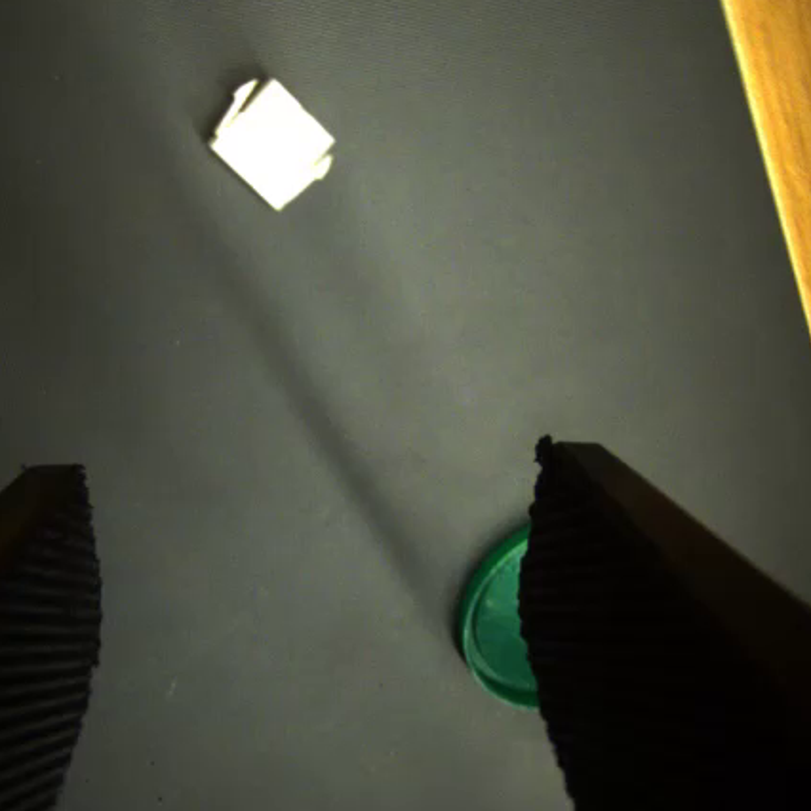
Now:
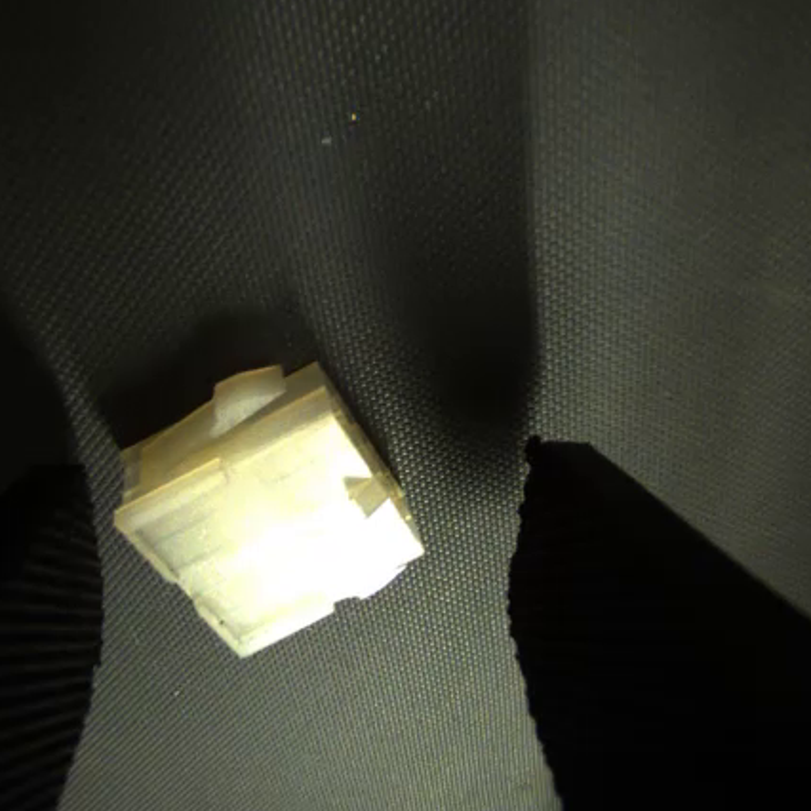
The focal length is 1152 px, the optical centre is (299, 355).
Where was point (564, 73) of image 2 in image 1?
out of view
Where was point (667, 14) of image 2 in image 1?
out of view
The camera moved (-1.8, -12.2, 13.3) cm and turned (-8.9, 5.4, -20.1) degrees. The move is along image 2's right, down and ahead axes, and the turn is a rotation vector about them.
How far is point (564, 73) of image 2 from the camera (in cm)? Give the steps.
Match in image 1: out of view, so can't triangulate
Depth ≈ 11.2 cm
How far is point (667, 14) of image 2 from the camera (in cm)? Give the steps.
Match in image 1: out of view, so can't triangulate
Depth ≈ 11.0 cm
